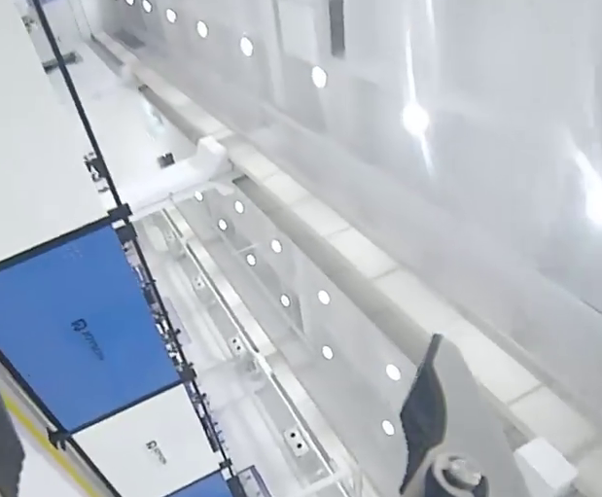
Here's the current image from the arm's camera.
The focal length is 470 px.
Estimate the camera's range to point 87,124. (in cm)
Approximately 215.0 cm

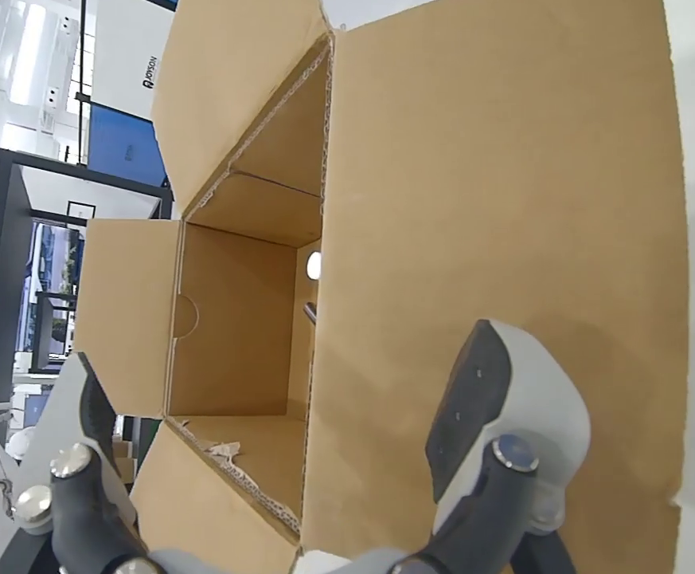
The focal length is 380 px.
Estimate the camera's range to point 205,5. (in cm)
Approximately 25.6 cm

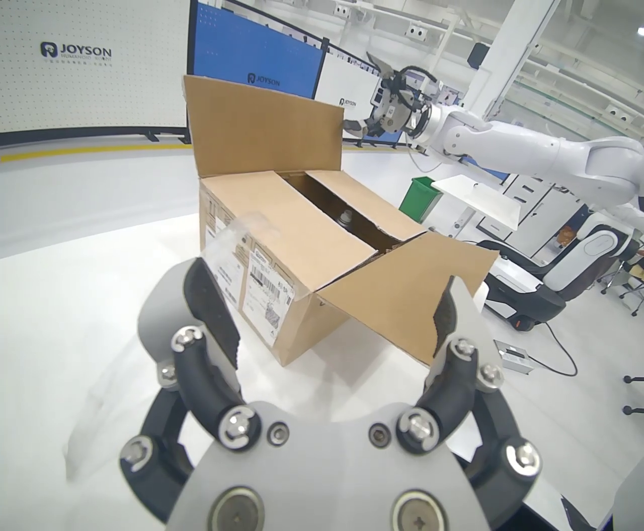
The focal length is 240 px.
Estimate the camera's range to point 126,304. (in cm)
Approximately 32.6 cm

